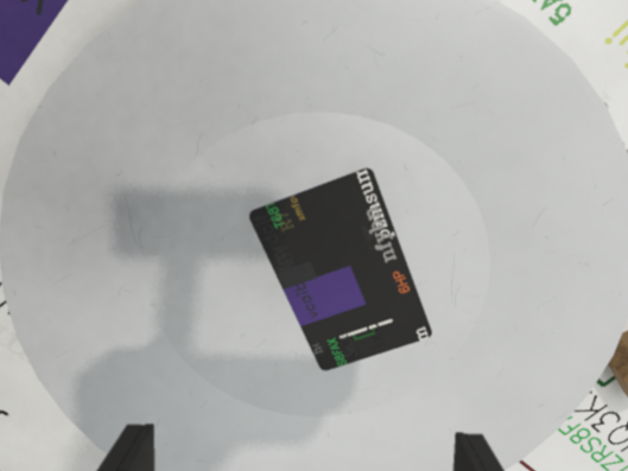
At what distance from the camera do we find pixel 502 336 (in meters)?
0.26

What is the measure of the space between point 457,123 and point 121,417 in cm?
19.6

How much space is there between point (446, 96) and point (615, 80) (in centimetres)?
6.6

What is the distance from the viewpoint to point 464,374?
0.27 metres

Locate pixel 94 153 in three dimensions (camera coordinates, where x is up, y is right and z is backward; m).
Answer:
(0.031, -0.083, -0.220)

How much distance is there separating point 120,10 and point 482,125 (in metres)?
0.14

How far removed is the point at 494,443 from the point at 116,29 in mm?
239

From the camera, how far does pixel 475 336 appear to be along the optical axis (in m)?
0.27

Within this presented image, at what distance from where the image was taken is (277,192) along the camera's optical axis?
23.8 centimetres

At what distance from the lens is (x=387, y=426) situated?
0.28m

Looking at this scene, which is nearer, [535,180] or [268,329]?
[535,180]

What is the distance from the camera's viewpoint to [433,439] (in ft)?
0.93

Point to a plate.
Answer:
(274, 119)

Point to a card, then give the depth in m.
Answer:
[342,269], 0.252 m

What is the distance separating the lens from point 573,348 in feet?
0.84

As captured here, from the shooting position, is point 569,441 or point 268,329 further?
point 569,441

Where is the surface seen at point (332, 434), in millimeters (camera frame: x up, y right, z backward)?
(-97, 9, -286)

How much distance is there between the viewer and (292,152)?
231mm
